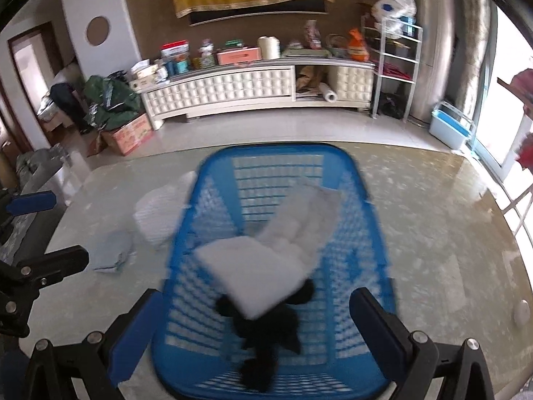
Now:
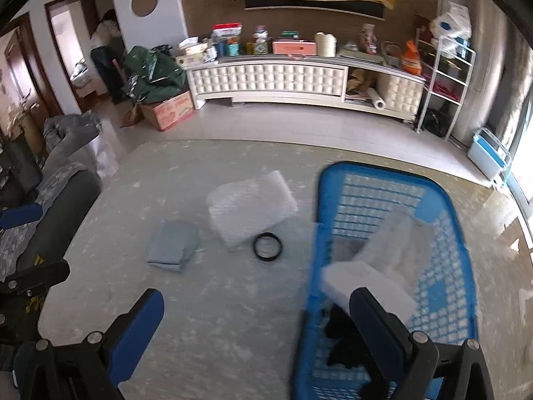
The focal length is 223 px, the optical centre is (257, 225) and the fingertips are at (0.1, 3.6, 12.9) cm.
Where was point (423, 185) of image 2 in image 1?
[322, 152]
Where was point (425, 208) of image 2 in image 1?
[328, 175]
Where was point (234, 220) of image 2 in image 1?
[156, 221]
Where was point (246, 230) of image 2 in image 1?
[166, 228]
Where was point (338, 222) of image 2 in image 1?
[246, 207]
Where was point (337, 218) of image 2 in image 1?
[242, 204]
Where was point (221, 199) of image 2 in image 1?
[144, 205]
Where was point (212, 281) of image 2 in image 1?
[142, 278]
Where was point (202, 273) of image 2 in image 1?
[134, 273]
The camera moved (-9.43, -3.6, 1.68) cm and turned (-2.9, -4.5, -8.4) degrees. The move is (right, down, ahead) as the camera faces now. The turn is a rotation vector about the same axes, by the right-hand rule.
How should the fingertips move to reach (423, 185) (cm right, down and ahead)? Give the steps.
Same point in image 1: (322, 152)
Lens distortion: too large to triangulate
Depth ≈ 20.3 cm
Right of the camera ≈ 19.1 cm
Down from the camera ≈ -4.6 cm
Offset = (right, down, depth) − fingertips = (19.1, -4.6, 20.3) − (0.1, 3.6, 12.9) = (19.0, -8.2, 7.4) cm
If I closed now, would that point be between the fingertips? no
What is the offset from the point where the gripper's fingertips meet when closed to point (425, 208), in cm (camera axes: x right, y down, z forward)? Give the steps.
Same point in image 1: (328, 175)
Lens distortion: too large to triangulate
Depth ≈ 21.2 cm
Right of the camera ≈ 20.1 cm
Down from the camera ≈ -2.0 cm
Offset = (right, down, depth) − fingertips = (20.1, -2.0, 21.2) − (0.1, 3.6, 12.9) = (20.0, -5.6, 8.3) cm
If I closed now, would that point be between the fingertips? no
